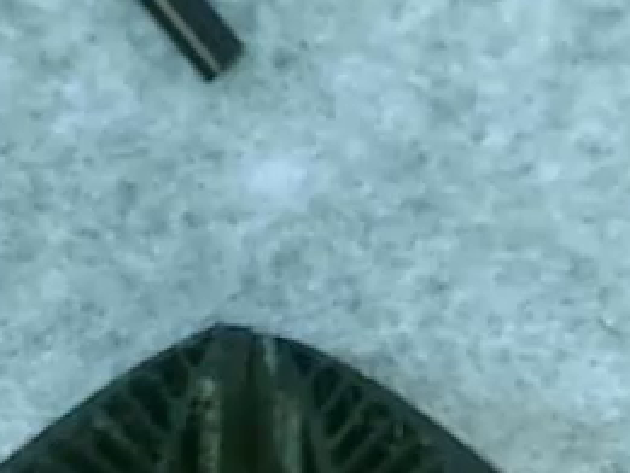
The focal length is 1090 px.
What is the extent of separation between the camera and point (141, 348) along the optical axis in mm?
116

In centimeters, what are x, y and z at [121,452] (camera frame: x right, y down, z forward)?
(-1.8, 2.0, 10.2)

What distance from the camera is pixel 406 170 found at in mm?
104

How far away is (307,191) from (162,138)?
0.01 meters

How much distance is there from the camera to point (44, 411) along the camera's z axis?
0.12m

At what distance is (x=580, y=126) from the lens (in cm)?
9.9

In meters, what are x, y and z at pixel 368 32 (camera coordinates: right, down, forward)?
(0.005, -0.018, 0.097)

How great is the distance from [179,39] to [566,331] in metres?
0.05

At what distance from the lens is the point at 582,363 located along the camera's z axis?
11.2 centimetres

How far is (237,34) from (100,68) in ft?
0.04

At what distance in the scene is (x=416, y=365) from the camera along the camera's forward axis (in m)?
0.12

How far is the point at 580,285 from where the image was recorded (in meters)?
0.11

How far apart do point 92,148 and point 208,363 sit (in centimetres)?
2.4

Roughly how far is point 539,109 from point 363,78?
0.02 metres

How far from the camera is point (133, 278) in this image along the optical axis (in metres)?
0.11

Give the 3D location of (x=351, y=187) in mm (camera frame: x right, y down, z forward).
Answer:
(4, -5, 105)

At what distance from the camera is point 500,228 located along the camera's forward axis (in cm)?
10.6

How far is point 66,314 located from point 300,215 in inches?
1.08
